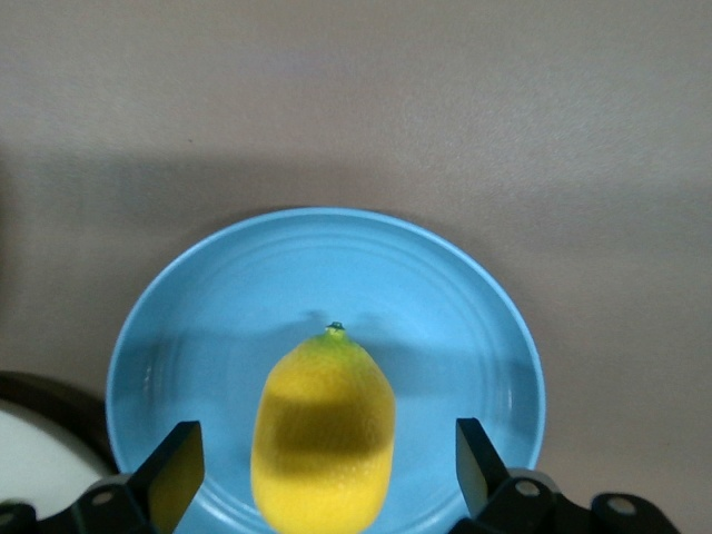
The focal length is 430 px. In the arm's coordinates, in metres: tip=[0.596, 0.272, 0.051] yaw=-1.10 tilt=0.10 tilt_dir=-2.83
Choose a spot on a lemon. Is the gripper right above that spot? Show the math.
Lemon: at (325, 428)
Going straight down, the gripper lands at: (330, 425)
Gap right in the image ~ -0.001 m
Gap up in the image ~ 0.005 m
Image right, in the arm's axes = (cos(yaw), sin(yaw)) = (cos(-1.10), sin(-1.10)) = (0.454, -0.891)
Image up, in the arm's axes = (-sin(yaw), cos(yaw)) = (0.891, 0.454)
Move = gap right * image right + gap up * image up = -0.001 * (0.454, -0.891) + 0.005 * (0.891, 0.454) = (0.004, 0.003) m
Goal = tip + move = (0.596, 0.272) + (0.004, 0.003) = (0.600, 0.275) m
Length of the move = sqrt(0.004**2 + 0.003**2) = 0.005 m
Lined up (within 0.02 m)? 0.005 < 0.02, so yes
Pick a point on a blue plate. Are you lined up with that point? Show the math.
Blue plate: at (260, 286)
Going straight down, the gripper lands at: (330, 425)
Gap right in the image ~ -0.032 m
Gap up in the image ~ 0.045 m
Image right, in the arm's axes = (cos(yaw), sin(yaw)) = (cos(-1.10), sin(-1.10)) = (0.454, -0.891)
Image up, in the arm's axes = (-sin(yaw), cos(yaw)) = (0.891, 0.454)
Move = gap right * image right + gap up * image up = -0.032 * (0.454, -0.891) + 0.045 * (0.891, 0.454) = (0.026, 0.049) m
Goal = tip + move = (0.596, 0.272) + (0.026, 0.049) = (0.622, 0.321) m
Length of the move = sqrt(0.026**2 + 0.049**2) = 0.055 m
Lined up (within 0.02 m)? 0.055 >= 0.02, so no
